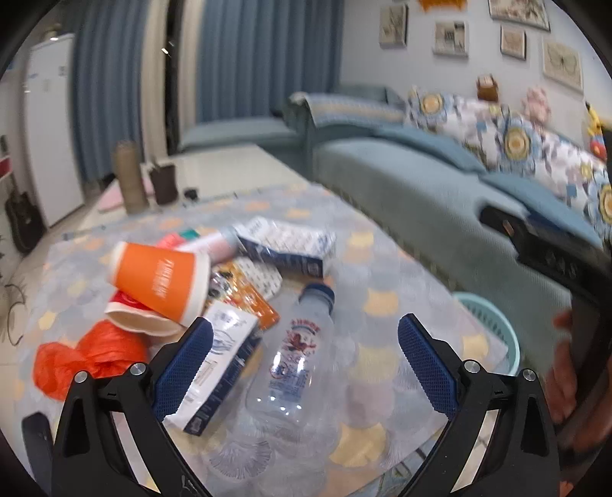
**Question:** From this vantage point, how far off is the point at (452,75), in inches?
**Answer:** Approx. 40.0 inches.

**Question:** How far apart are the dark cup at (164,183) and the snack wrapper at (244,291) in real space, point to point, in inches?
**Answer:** Approx. 15.8 inches.

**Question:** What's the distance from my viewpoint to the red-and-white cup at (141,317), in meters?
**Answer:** Approx. 0.189 meters.

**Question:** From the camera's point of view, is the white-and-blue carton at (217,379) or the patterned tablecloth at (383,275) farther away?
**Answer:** The patterned tablecloth.

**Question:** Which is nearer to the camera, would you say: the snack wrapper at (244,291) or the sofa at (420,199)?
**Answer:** The snack wrapper.

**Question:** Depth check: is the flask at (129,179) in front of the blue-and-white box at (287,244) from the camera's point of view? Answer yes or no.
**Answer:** No.

